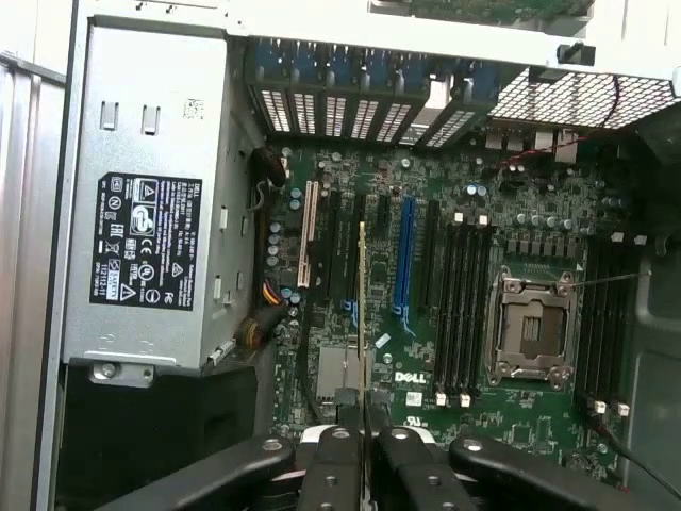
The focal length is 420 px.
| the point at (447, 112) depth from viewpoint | 0.267 m |
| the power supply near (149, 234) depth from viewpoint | 0.204 m |
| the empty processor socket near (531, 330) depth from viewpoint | 0.359 m |
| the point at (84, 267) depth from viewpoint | 0.202 m |
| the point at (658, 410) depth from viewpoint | 0.333 m |
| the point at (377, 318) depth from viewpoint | 0.356 m |
